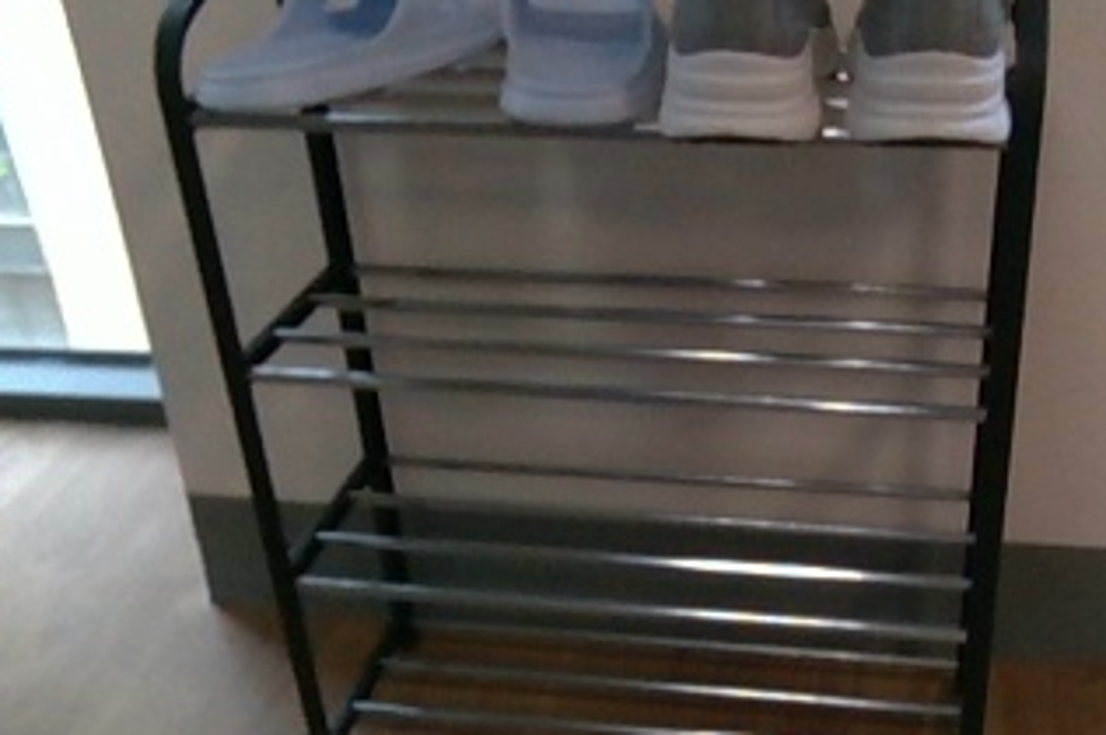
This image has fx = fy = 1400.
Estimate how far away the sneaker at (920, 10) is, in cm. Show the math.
Actual span ~ 7.6 cm
Opposite edges: (862, 10), (1009, 10)
Apparent span = 1009 - 862 = 147 px
Depth = focal length * actual span / apparent span = 1400 * 7.6 / 147 = 72.4 cm
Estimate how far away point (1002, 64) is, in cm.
73.5
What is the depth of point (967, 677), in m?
0.983
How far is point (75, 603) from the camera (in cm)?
129.6
